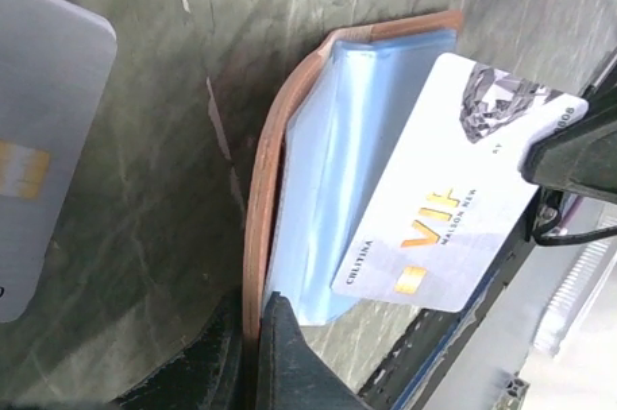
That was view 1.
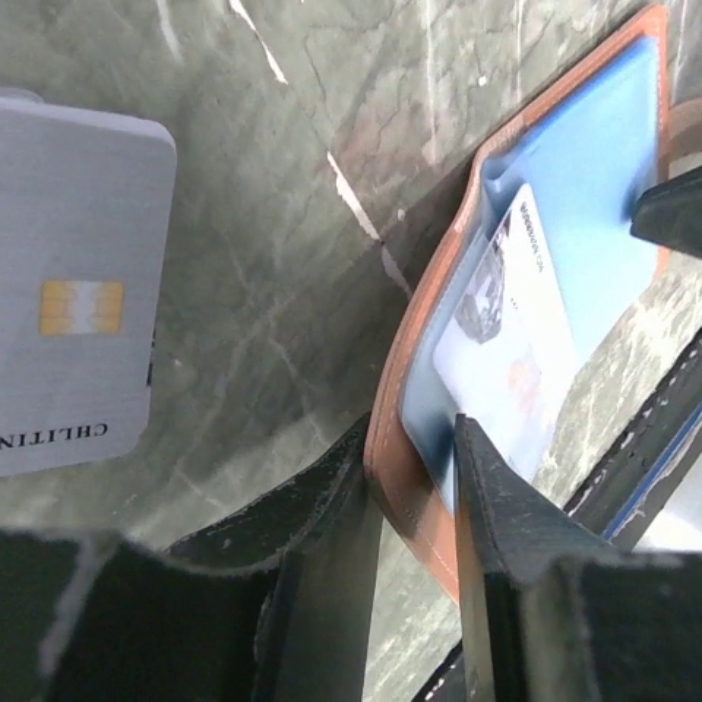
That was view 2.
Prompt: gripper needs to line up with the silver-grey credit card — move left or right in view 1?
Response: right

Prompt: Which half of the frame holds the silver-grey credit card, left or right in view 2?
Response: left

